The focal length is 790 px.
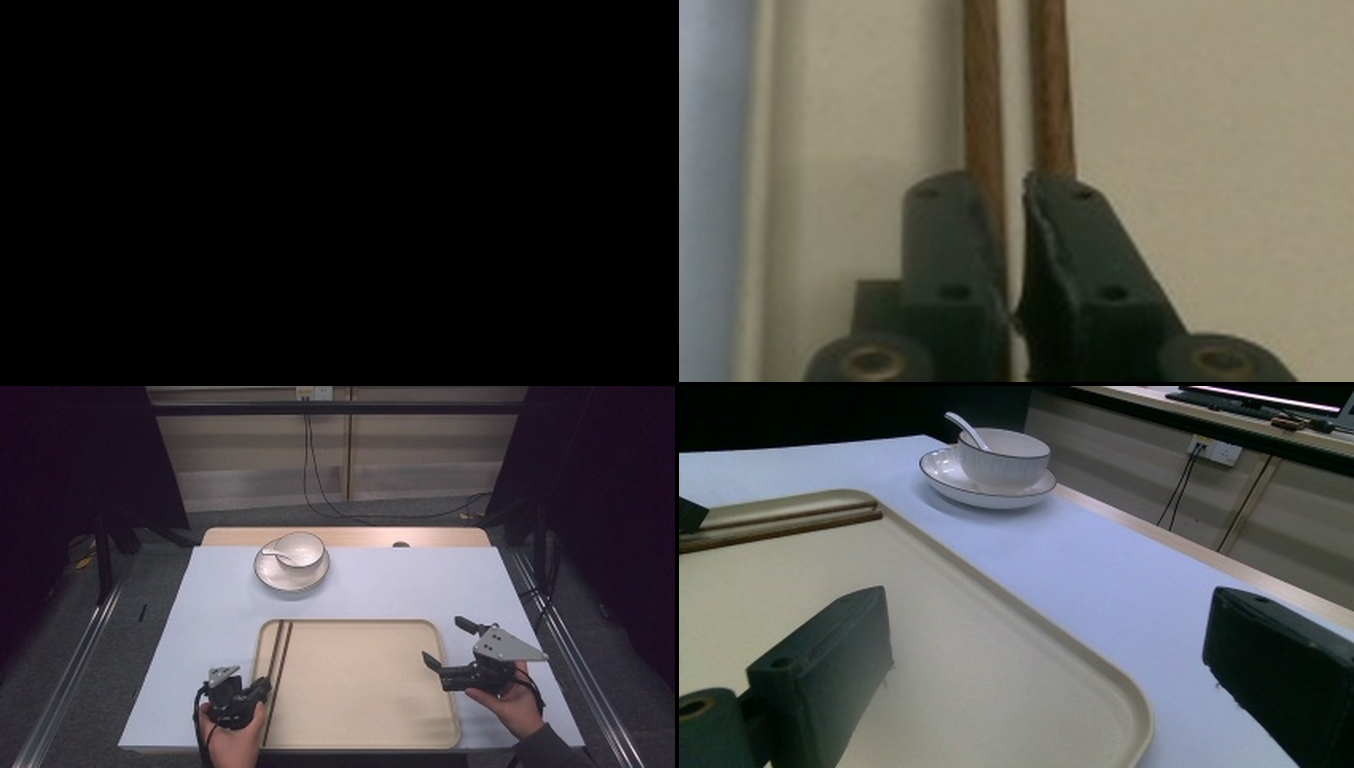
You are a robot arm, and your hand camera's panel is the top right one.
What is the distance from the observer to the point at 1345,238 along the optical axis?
6.88 inches

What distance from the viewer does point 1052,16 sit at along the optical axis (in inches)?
6.20

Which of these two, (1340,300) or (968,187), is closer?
(968,187)

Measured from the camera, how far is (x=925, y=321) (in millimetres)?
74

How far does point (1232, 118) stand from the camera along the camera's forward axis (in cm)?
17.6

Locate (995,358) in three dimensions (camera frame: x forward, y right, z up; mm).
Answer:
(76, -2, -16)

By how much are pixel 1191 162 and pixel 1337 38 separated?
0.075 metres

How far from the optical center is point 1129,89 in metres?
0.164

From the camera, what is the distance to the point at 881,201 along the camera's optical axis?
0.402 feet

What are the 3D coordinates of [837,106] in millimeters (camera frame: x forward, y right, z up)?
(126, -29, 14)

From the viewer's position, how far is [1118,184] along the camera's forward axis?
0.493 feet

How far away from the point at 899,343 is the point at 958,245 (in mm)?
17

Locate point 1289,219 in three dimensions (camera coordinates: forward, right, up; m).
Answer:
(0.169, 0.055, -0.006)

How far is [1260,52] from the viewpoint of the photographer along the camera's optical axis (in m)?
0.192

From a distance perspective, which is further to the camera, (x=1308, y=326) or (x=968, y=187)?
(x=1308, y=326)

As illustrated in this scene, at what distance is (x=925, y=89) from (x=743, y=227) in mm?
42

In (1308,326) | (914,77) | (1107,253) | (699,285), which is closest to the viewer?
(1107,253)

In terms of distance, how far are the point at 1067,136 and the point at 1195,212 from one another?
0.109 ft

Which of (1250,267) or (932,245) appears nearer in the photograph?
(932,245)

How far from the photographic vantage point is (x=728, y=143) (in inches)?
4.62

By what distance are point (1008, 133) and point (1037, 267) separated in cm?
5.5

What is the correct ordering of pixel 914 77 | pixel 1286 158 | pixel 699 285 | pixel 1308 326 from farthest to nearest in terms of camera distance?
pixel 1286 158 → pixel 1308 326 → pixel 914 77 → pixel 699 285

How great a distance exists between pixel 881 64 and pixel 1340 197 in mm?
106
